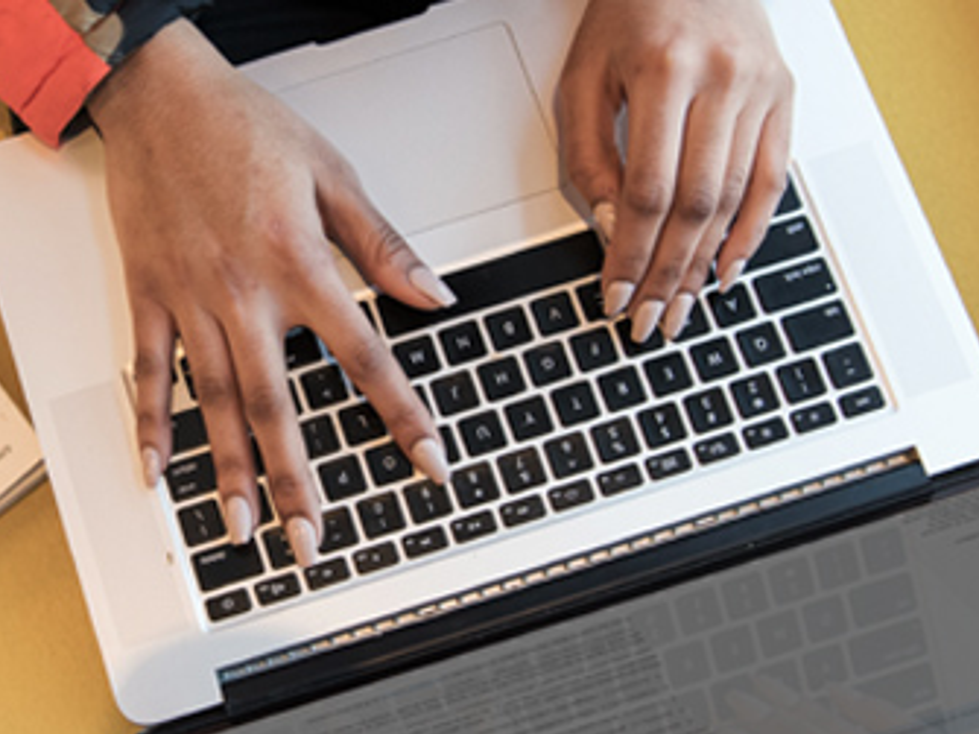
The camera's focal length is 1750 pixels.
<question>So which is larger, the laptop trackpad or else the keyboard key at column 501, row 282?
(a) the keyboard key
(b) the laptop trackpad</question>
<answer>(b) the laptop trackpad</answer>
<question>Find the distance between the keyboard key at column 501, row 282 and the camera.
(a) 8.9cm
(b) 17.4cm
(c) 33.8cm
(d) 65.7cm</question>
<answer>(d) 65.7cm</answer>
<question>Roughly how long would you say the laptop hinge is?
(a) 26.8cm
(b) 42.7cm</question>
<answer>(a) 26.8cm</answer>
